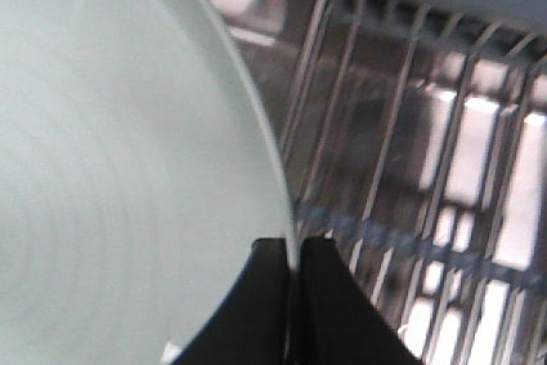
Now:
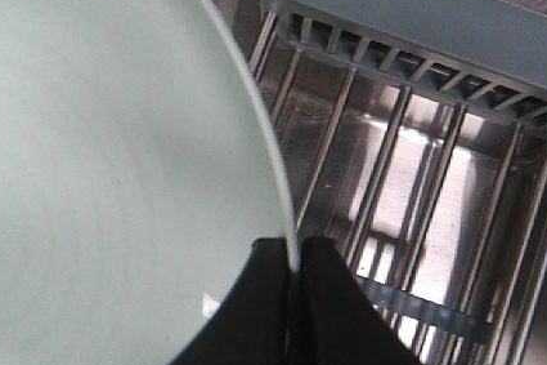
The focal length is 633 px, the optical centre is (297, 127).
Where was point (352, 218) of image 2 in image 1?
[423, 190]
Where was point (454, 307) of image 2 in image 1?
[544, 273]
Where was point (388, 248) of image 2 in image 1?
[466, 217]
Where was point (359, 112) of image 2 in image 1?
[424, 83]
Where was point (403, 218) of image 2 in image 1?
[478, 186]
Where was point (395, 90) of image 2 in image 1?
[459, 59]
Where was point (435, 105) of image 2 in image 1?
[503, 70]
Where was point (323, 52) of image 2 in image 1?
[380, 24]
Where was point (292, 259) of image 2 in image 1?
on the gripper
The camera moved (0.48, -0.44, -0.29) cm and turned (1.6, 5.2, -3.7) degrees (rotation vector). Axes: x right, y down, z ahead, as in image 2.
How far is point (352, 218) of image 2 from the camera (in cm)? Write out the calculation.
Same point in image 1: (423, 190)
Lens distortion: small
Without the rotation = (423, 190) rotated by (-1.6, -5.2, 3.7) degrees = (360, 213)
Shift in x = 360 − 352 = 8 px, too small to triangulate
Depth ≈ 36.7 cm
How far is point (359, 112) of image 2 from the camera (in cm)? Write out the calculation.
Same point in image 1: (424, 83)
Lens distortion: small
Without the rotation = (424, 83) rotated by (-1.6, -5.2, 3.7) degrees = (367, 108)
Shift in x = 367 − 359 = 8 px, too small to triangulate
Depth ≈ 38.7 cm
